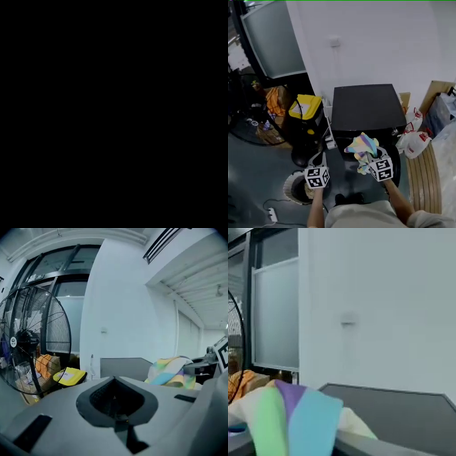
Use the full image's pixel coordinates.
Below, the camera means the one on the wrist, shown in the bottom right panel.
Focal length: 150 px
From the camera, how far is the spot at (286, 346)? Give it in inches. 61.2 in
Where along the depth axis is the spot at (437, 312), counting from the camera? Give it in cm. 90.4 cm
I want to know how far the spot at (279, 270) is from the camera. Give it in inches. 60.6 in
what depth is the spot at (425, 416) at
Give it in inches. 18.5 in
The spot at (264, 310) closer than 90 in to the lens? Yes
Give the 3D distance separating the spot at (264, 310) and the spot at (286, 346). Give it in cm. 53.0 cm
